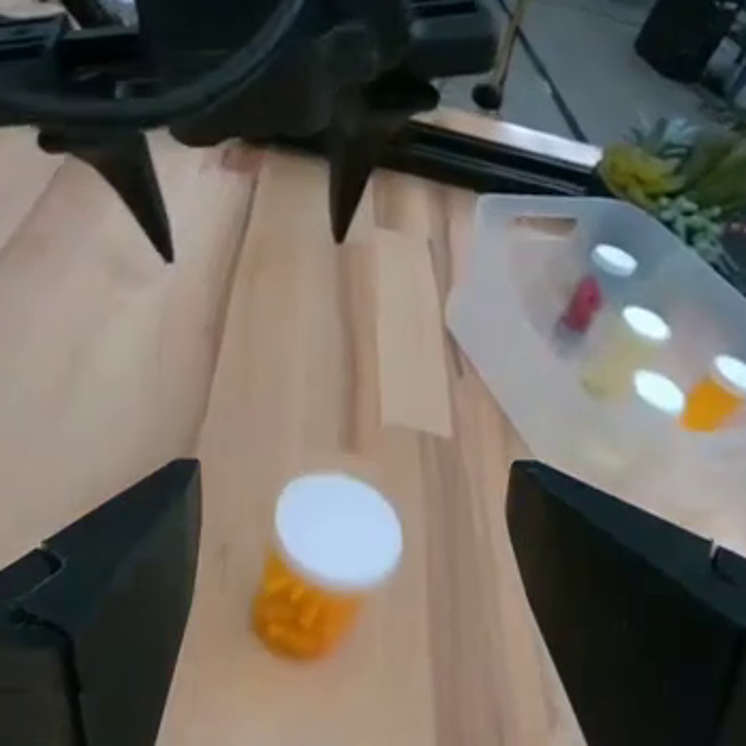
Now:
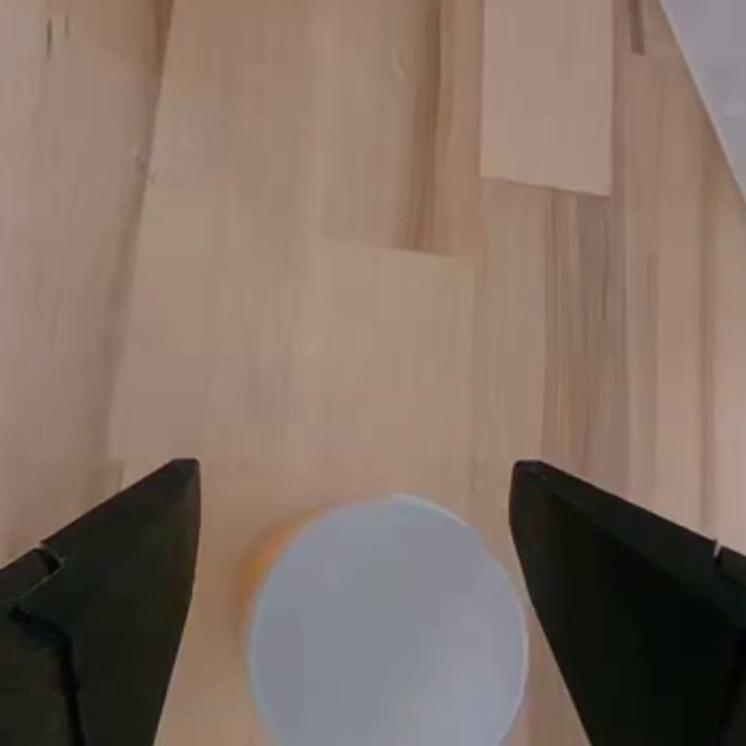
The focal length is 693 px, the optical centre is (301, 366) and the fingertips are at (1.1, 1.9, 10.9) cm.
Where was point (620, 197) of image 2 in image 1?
[458, 441]
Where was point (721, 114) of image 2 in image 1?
[507, 406]
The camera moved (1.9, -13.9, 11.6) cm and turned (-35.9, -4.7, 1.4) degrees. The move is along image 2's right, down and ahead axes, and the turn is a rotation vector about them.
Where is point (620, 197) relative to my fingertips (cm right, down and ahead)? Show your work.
In image 1: (458, 441)
Lens distortion: small
Corrected for the turn = (458, 441) rotated by (35.9, 4.7, -1.4) degrees = (545, -40)
Parallax in y = -40 − 197 = -237 px
Pixels from centre = -40 − 366 = -406 px
Depth = (focal length × move down − pixels from centre × move ahead) ÷ parallax = (693 × (-13.9) − (-406) × 11.6) ÷ (-237) = (-9632.7 − (-4709.6)) ÷ (-237) = -4923.1 ÷ (-237) = 20.8 cm
Right of the camera = (x − centre x) × depth ÷ focal length = (620 − 301) × 20.8 ÷ 693 = 9.6 cm
Down from the camera = (y − centre y) × depth ÷ focal length = (197 − 366) × 20.8 ÷ 693 = -5.1 cm
From the fingertips = (right, down, depth) − fingertips = (9.6, -5.1, 20.8) − (1.1, 1.9, 10.9) = (8.5, -7.0, 9.9) cm
Between the fingers? no
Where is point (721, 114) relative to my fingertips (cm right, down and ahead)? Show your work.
In image 1: (507, 406)
Lens distortion: small
Corrected for the turn = (507, 406) rotated by (35.9, 4.7, -1.4) degrees = (614, -92)
Parallax in y = -92 − 114 = -206 px
Pixels from centre = -92 − 366 = -458 px
Depth = (focal length × move down − pixels from centre × move ahead) ÷ parallax = (693 × (-13.9) − (-458) × 11.6) ÷ (-206) = (-9632.7 − (-5312.8)) ÷ (-206) = -4319.9 ÷ (-206) = 21.0 cm
Right of the camera ≈ 12.9 cm
Down from the camera ≈ -7.7 cm
From the fingertips = (right, down, depth) − fingertips = (12.9, -7.7, 21.0) − (1.1, 1.9, 10.9) = (11.8, -9.6, 10.1) cm
Between the fingers? no
